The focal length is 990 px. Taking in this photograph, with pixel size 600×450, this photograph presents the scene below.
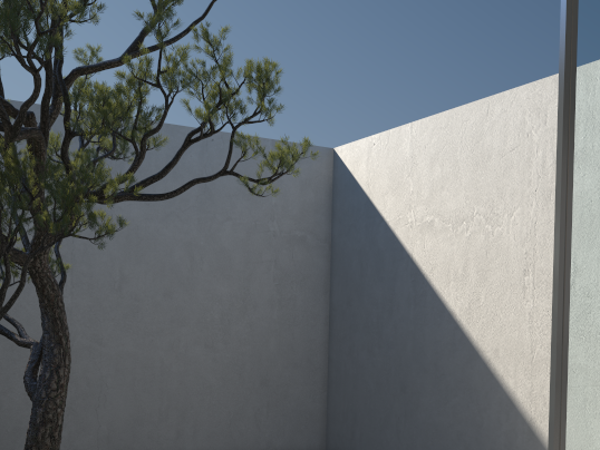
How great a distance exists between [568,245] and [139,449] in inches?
238

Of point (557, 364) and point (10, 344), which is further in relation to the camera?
point (10, 344)

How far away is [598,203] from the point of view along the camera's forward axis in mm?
2633

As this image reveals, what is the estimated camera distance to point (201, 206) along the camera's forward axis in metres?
8.44

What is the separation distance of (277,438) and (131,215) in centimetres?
228

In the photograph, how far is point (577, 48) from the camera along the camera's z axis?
2625mm

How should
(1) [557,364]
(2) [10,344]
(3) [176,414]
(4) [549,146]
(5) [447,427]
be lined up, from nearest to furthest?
1. (1) [557,364]
2. (4) [549,146]
3. (5) [447,427]
4. (2) [10,344]
5. (3) [176,414]

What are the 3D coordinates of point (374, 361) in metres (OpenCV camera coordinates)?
(0.62, 1.13, 8.15)

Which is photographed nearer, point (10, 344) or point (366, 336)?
point (10, 344)

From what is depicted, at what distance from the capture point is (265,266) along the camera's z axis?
8659 mm

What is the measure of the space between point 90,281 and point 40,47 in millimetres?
4345

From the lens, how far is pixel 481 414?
6.81 m

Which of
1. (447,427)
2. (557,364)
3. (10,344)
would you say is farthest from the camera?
(10,344)

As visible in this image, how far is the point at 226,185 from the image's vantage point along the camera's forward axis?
857 cm

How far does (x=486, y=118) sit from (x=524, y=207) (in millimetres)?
811

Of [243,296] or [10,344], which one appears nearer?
[10,344]

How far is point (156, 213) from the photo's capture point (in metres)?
8.25

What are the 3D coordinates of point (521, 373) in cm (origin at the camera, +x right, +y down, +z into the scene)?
(148, 99, 648)

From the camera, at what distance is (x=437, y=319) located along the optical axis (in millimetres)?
7398

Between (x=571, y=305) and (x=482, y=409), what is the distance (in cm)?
442

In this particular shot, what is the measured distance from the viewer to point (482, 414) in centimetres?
680

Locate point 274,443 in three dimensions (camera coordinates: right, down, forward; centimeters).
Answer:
(-23, 191, 852)

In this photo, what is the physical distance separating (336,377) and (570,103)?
6.32 meters
